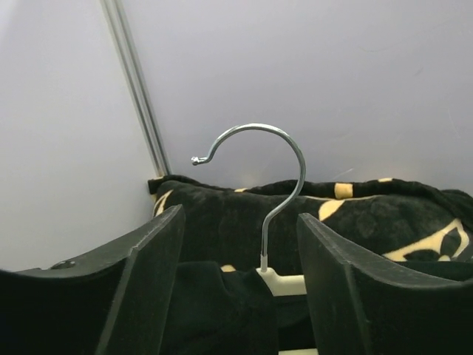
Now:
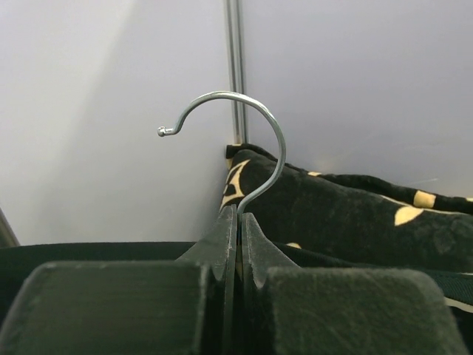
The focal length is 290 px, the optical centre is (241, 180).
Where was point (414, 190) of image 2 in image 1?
[333, 183]
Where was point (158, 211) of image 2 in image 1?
hidden
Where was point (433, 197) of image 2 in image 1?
[350, 185]
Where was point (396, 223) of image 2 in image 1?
[321, 219]
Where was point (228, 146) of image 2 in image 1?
[149, 181]
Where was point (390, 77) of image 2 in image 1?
[284, 81]
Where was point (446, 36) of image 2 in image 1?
[319, 37]
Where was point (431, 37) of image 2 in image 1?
[308, 39]
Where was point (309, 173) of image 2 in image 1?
[235, 190]
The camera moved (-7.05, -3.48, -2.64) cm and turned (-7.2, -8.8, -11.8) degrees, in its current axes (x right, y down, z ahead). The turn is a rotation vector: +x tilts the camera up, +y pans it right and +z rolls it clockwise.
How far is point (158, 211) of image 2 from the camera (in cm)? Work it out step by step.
In image 1: hidden, so can't triangulate
Depth: about 65.8 cm
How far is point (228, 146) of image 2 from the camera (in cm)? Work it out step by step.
In image 1: (149, 181)
Lens distortion: small
Corrected for the turn = (149, 181) rotated by (7.2, 8.8, 11.8) degrees = (200, 131)
Shift in x = 200 - 228 = -28 px
Pixels from centre = 200 - 241 = -41 px
Depth = (focal length * move right - pixels from centre * move ahead) / shift = (290 * (-7.05) - (-41) * (-2.64)) / (-28) = (-2044.5 - 108.24) / (-28) = -2152.74 / (-28) = 76.9 cm
